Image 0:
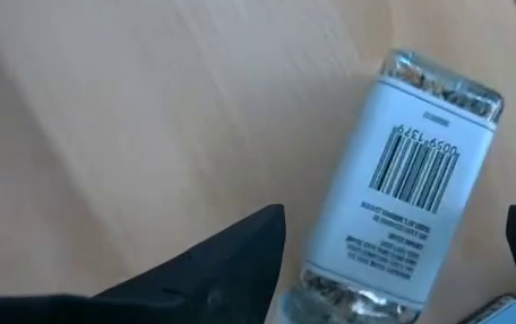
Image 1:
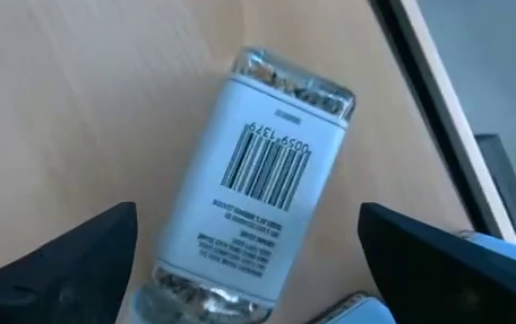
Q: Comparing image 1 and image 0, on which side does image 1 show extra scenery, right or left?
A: right
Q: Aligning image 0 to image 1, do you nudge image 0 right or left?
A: left
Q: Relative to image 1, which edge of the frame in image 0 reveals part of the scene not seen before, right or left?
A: left
